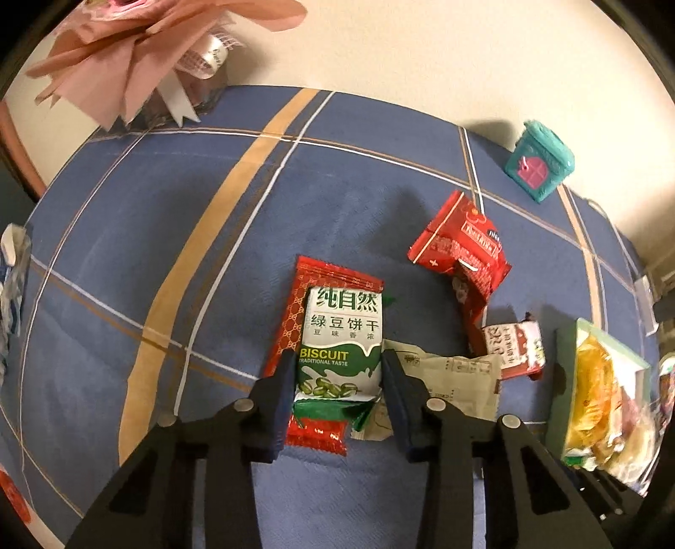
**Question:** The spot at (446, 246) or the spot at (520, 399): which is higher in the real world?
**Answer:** spot at (446, 246)

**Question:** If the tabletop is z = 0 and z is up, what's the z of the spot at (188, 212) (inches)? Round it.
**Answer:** 0

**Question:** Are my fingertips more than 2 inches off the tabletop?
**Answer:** No.

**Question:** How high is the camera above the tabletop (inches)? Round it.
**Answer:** 6

